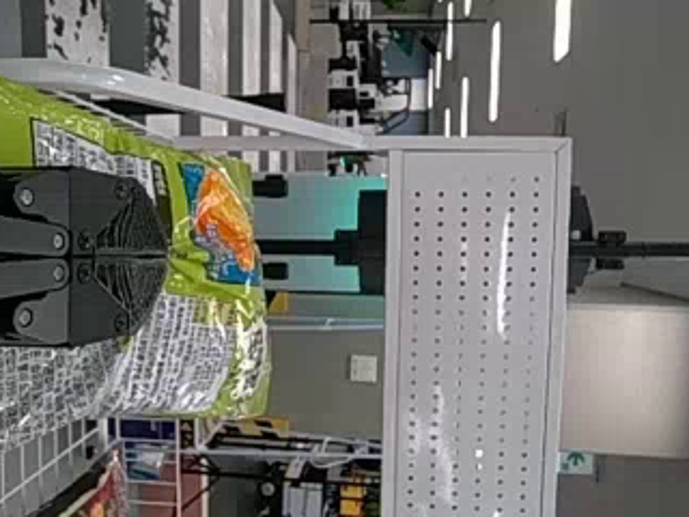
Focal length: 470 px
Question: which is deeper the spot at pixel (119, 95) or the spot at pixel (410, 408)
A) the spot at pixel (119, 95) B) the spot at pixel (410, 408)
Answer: B) the spot at pixel (410, 408)

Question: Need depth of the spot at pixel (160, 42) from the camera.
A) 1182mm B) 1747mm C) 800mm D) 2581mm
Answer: D) 2581mm

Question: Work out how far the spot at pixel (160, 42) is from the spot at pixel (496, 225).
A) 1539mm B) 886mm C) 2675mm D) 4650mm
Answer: C) 2675mm

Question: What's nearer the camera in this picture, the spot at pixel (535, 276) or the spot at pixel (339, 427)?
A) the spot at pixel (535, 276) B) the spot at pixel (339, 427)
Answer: A) the spot at pixel (535, 276)

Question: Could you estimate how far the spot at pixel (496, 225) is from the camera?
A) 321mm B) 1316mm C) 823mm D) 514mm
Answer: D) 514mm

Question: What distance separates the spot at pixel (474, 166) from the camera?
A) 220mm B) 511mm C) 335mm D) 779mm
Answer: B) 511mm

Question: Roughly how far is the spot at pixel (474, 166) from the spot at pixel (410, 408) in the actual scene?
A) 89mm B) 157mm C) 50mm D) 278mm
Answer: D) 278mm

